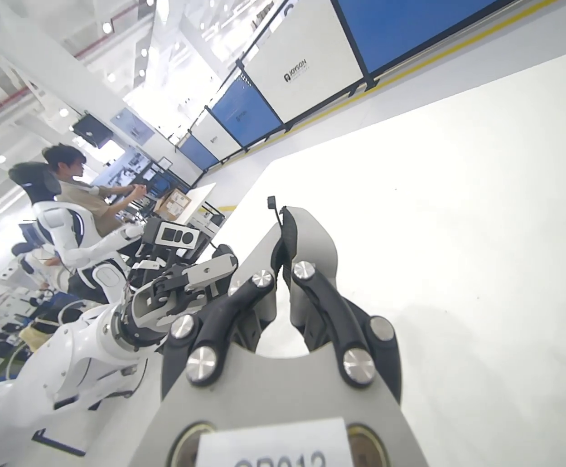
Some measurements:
What's the straight distance from the table @ (447, 201) over to point (123, 426)? Report lengths in mm.

2634

depth from camera for point (163, 280)
Report lengths in mm.

205

If I'm looking through this camera, how far away is point (123, 426)? Report lengths in mm.

1701

